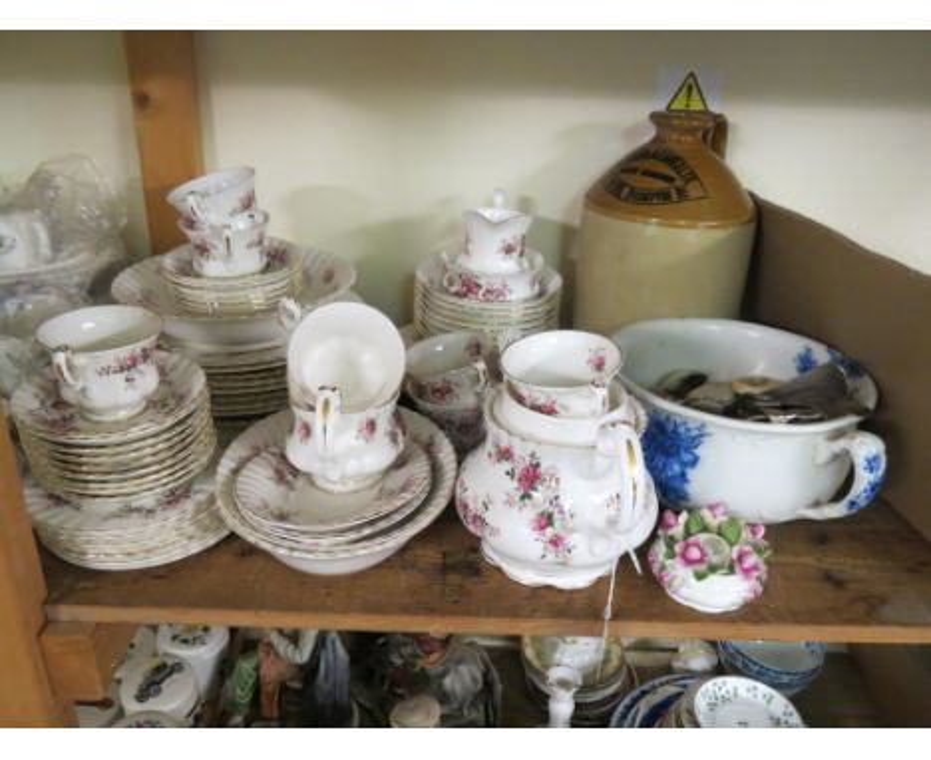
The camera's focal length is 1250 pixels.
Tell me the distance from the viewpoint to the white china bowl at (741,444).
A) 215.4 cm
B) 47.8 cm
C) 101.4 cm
C
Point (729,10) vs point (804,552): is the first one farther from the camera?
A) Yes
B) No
B
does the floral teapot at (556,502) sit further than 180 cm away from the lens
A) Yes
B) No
B
